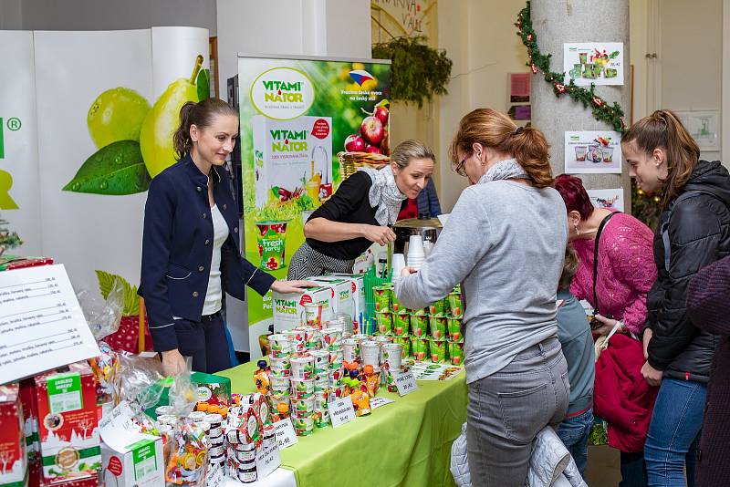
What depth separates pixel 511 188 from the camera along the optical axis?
6.42ft

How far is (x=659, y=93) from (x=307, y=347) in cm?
595

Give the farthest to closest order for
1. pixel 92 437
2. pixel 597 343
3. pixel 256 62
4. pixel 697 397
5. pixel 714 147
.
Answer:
pixel 714 147
pixel 256 62
pixel 597 343
pixel 697 397
pixel 92 437

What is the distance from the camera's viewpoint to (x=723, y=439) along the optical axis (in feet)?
4.63

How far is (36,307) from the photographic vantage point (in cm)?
157

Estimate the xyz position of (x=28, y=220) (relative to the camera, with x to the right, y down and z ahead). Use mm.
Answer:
(-2044, -141, 4672)

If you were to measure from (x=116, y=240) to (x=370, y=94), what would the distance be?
1.81 meters

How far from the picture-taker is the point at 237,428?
1797 mm

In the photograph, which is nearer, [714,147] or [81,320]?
[81,320]

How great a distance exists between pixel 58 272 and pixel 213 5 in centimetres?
416

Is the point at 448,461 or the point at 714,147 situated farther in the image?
the point at 714,147

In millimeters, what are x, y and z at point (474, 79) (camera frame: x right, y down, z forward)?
(1103, -1643, 7707)

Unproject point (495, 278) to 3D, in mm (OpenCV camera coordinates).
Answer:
(330, 89, 1949)

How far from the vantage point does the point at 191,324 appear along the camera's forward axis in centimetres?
267

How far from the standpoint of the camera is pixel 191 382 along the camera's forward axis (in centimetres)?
205

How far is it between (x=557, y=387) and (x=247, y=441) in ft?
2.69

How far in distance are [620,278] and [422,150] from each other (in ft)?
3.30

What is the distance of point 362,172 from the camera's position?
3.39 meters

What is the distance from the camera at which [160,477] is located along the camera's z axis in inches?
64.1

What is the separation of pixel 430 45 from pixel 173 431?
6190mm

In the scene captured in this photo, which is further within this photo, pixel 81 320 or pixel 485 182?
pixel 485 182

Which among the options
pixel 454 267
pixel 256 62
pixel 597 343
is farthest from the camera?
pixel 256 62

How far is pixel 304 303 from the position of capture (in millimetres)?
2680
